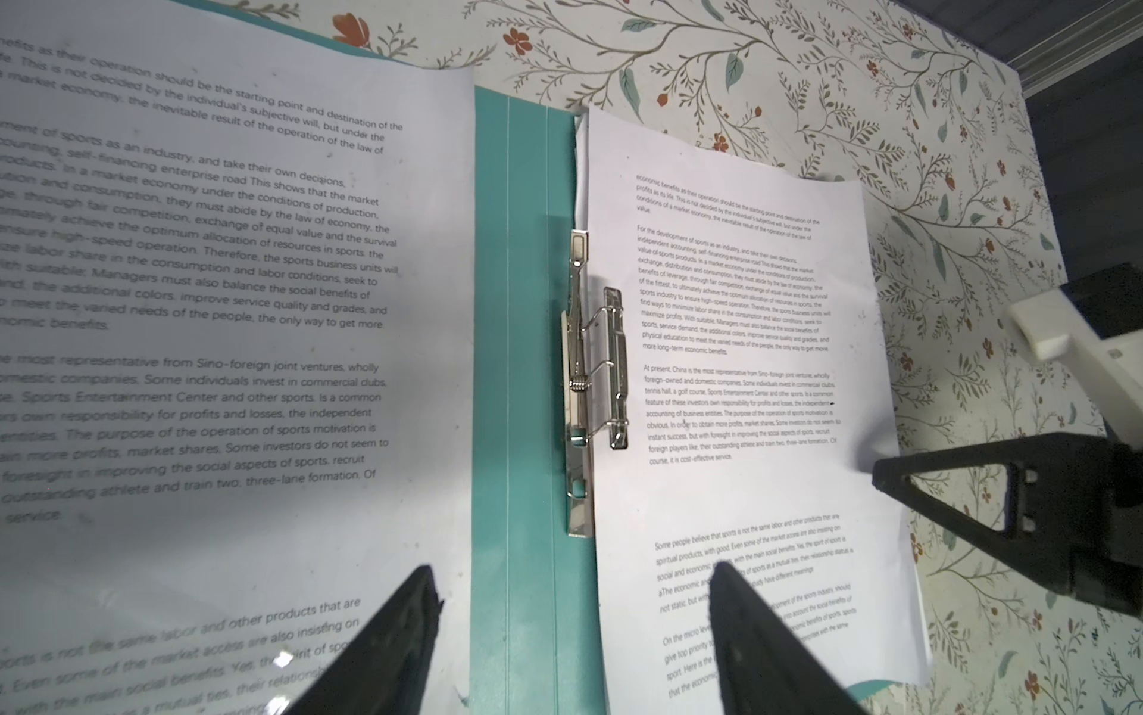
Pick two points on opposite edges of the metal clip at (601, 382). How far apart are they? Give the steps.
Real size ≈ 3.0 cm
Opposite edges: (562, 384), (627, 382)
Size in the image = √((627 − 562)² + (384 − 382)²) = 65 px
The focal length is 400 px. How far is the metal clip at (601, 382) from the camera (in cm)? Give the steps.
Depth = focal length × real size ÷ size in the image = 400 × 3.0 ÷ 65 = 18.5 cm
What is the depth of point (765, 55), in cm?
29.7
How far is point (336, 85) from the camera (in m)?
0.172
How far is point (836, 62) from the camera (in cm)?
33.4
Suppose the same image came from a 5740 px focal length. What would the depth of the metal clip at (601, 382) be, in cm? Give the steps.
Depth = focal length × real size ÷ size in the image = 5740 × 3.0 ÷ 65 = 264.9 cm
